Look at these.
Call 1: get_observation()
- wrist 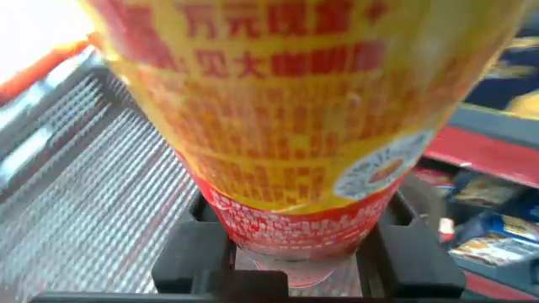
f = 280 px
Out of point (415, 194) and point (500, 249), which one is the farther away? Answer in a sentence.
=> Between point (415, 194) and point (500, 249), the one lying at greater depth is point (500, 249).
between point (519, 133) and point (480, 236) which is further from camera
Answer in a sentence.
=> Of point (519, 133) and point (480, 236), the one farther from the camera is point (480, 236).
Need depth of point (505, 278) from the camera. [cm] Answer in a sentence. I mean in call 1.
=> Seen from the camera, point (505, 278) lies at a depth of 63 centimetres.
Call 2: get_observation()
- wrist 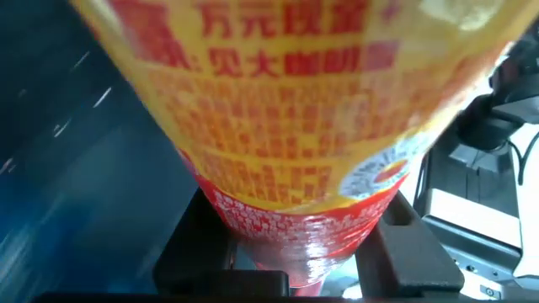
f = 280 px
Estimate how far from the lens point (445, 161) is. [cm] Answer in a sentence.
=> From where the picture was taken, point (445, 161) is about 41 centimetres away.
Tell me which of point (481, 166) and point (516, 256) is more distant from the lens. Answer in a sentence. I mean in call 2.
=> Of the two, point (481, 166) and point (516, 256), the farther is point (481, 166).
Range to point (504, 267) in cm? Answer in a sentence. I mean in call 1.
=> Point (504, 267) lies at roughly 64 centimetres from the camera.
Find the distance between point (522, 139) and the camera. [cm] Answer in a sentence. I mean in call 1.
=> Point (522, 139) is at a depth of 32 centimetres.
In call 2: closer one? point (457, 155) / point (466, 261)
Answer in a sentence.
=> Point (457, 155) and point (466, 261) differ in depth, and the closer of them is point (466, 261).
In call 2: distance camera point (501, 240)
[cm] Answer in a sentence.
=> Point (501, 240) appears at a camera distance of 34 centimetres.
